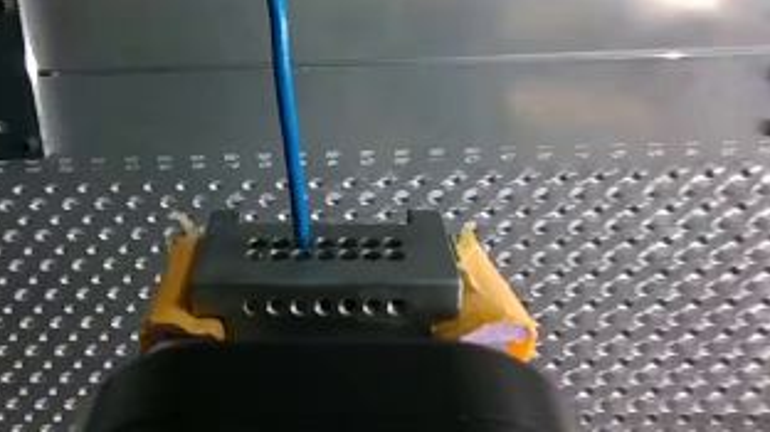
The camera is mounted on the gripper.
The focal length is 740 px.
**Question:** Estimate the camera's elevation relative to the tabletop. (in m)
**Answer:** ~0.412 meters.

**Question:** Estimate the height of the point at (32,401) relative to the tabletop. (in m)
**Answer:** ~0.000 meters.

